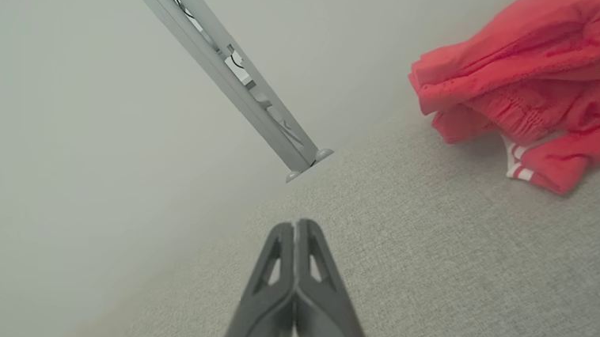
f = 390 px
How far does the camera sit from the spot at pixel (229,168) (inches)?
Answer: About 30.8 inches
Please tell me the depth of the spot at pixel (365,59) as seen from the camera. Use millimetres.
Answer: About 701 millimetres
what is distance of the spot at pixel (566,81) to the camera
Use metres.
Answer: About 0.220 metres
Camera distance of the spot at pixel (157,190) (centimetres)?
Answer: About 79.7 centimetres
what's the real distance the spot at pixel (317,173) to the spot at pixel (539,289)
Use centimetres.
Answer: About 28.6 centimetres
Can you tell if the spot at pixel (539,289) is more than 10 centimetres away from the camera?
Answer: Yes
